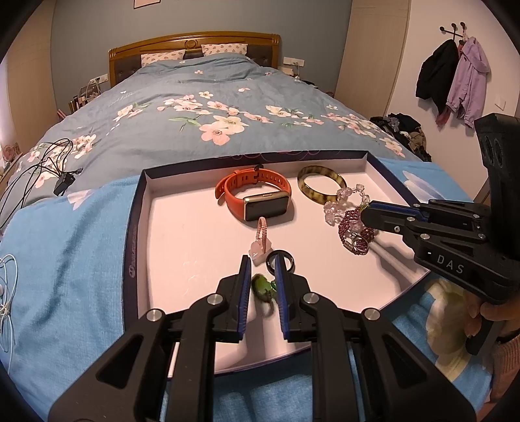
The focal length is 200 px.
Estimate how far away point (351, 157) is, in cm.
25.7
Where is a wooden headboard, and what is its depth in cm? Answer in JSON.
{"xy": [262, 46], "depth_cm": 153.1}
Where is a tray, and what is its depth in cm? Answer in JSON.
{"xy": [185, 241], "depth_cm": 16.0}
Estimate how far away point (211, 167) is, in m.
0.20
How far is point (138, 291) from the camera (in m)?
0.11
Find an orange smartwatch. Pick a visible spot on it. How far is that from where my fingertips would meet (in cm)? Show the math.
Where the fingertips would meet: at (261, 261), depth ≈ 13.1 cm
Orange smartwatch: at (271, 204), depth ≈ 17.6 cm
Forward = object depth - fingertip depth = 17.6 - 13.1 = 4.5 cm
Right of the fingertips ≈ 0.9 cm
Down from the fingertips ≈ -3.9 cm
Distance = √(forward² + right² + down²) = √(4.5² + 0.9² + (-3.9)²) = 6.0 cm
